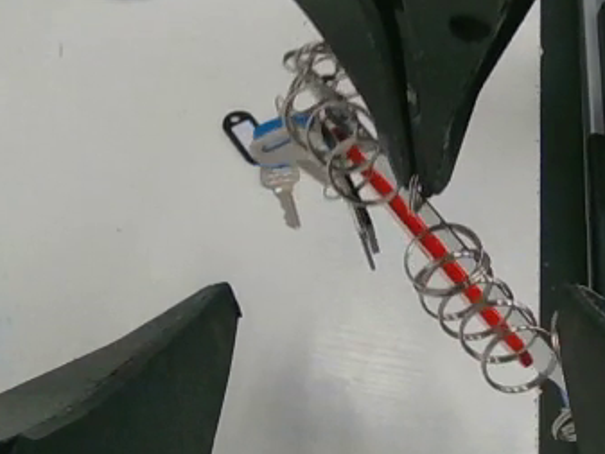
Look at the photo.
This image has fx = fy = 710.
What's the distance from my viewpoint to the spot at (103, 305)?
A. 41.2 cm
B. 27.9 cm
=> A.
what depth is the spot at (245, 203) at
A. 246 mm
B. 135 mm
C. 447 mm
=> C.
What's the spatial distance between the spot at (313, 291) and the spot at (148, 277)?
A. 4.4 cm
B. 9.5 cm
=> B.
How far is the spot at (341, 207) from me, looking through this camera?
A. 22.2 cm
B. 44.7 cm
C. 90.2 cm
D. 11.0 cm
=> B.
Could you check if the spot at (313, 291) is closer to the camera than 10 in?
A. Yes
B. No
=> B.
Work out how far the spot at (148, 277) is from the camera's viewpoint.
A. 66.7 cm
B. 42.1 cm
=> B.
